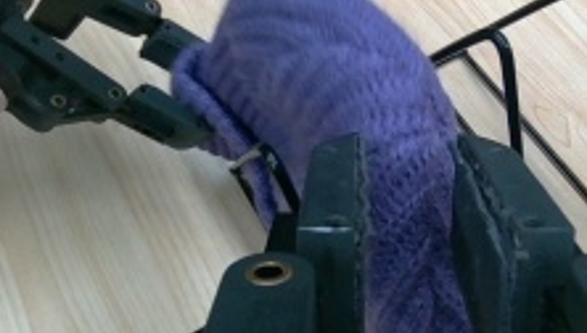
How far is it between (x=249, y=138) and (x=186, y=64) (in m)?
0.05

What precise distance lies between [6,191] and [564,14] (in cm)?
35.0

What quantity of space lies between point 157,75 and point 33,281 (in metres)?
0.14

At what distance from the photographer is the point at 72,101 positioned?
8.85 inches

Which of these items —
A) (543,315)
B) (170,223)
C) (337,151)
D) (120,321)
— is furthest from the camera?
(170,223)

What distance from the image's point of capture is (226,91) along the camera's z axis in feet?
0.74

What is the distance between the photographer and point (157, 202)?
32.4 centimetres

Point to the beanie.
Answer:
(329, 54)

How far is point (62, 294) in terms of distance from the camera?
30.6 centimetres

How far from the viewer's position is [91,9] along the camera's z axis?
0.25 m

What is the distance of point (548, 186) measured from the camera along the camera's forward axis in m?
0.30

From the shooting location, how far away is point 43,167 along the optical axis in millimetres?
341

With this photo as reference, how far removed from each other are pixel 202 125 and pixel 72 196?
122 millimetres

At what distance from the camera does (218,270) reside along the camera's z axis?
30.3 cm

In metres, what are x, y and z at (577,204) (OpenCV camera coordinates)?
(0.153, 0.021, 0.295)

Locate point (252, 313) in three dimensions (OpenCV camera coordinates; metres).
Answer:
(-0.004, 0.016, 0.064)

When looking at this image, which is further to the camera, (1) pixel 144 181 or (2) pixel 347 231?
(1) pixel 144 181

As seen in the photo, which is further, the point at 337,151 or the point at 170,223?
the point at 170,223
